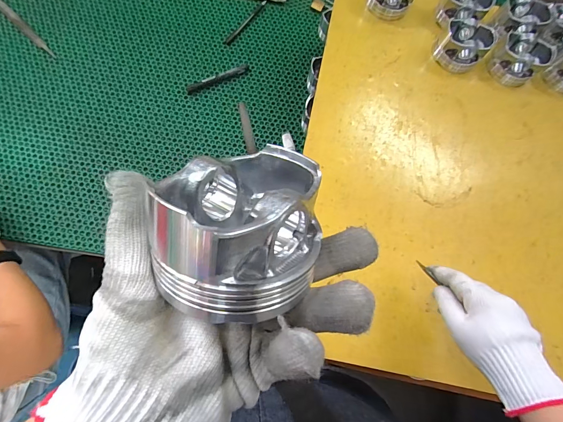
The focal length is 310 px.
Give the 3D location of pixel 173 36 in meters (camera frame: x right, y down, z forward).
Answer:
(-0.245, -0.396, 0.713)

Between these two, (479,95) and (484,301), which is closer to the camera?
(484,301)

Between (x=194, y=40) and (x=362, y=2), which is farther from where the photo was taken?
(x=194, y=40)

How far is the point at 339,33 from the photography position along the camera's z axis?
1.738 feet

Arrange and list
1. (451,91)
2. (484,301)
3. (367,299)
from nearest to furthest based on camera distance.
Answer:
(367,299) → (484,301) → (451,91)

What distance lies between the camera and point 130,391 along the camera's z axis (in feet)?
0.434

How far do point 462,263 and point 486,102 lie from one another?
0.279m

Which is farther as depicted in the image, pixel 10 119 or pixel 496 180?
pixel 10 119

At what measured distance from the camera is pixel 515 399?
0.282 meters

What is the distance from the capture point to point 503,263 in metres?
0.457

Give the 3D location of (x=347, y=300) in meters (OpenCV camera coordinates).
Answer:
(0.027, 0.037, 0.130)

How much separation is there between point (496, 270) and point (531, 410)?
22.3 cm

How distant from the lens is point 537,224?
0.473 meters

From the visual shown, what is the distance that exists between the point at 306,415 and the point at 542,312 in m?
0.381

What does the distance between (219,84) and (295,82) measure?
0.167 metres

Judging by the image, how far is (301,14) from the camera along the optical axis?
2.432 feet

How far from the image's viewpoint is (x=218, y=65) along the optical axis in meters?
0.696

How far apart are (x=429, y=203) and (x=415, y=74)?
225 millimetres

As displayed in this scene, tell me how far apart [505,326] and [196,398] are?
0.301m

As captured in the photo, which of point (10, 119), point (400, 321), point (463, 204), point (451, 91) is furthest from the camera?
point (10, 119)

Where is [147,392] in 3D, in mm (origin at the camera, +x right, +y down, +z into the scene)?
(-58, 78, 136)

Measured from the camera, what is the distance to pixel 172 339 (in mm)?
144

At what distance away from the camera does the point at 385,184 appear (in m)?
0.476
